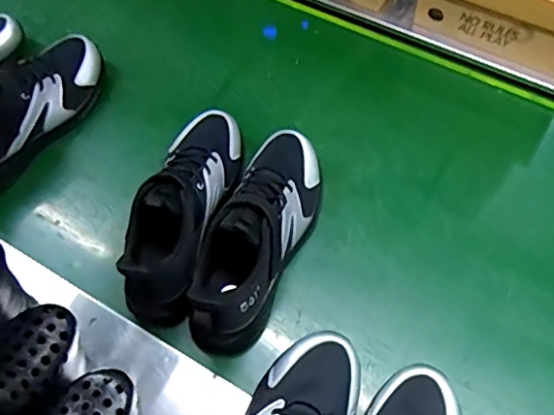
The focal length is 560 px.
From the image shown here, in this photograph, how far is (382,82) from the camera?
84.9 centimetres

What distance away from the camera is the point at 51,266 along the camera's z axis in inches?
28.21

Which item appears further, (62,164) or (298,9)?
(298,9)

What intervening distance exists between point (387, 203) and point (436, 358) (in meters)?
0.203

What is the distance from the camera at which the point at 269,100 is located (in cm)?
84.1

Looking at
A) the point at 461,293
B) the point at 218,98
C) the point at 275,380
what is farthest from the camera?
the point at 218,98

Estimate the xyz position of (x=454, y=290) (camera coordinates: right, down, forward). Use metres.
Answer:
(0.213, 0.100, 0.677)

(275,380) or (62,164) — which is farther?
(62,164)

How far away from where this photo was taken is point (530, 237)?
0.695 metres

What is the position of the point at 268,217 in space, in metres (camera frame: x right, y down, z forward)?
(-0.010, 0.011, 0.619)

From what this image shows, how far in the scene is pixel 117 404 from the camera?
0.491 m

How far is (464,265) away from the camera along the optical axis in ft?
2.261

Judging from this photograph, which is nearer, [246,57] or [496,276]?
[496,276]

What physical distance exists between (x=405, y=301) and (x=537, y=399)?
0.173 meters

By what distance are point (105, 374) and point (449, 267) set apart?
0.416 metres

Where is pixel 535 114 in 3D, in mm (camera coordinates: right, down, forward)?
(368, -132, 804)

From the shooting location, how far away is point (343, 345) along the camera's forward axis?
1.911ft

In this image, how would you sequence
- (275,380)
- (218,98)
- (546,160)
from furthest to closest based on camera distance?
(218,98)
(546,160)
(275,380)

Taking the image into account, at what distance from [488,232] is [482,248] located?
0.024 metres

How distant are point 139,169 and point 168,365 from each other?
28.4cm

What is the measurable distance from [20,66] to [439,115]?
0.592 metres

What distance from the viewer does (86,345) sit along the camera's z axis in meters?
0.641

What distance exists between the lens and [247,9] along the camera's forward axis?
923 millimetres
